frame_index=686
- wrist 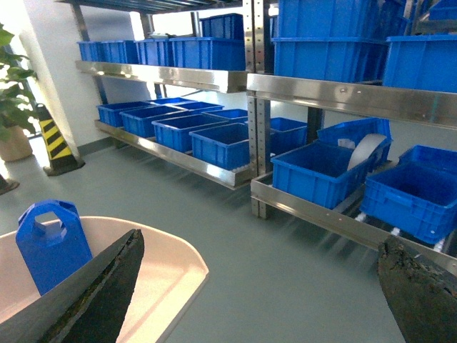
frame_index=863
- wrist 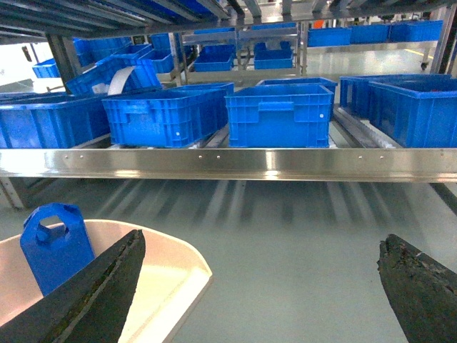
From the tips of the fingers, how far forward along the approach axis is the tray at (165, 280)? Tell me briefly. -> Roughly 10.6 centimetres ahead of the tips.
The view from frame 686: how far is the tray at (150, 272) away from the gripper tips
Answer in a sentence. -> The tray at (150, 272) is 20.9 centimetres away.
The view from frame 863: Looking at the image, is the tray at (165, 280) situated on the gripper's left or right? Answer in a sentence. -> Pretty sure it's left.
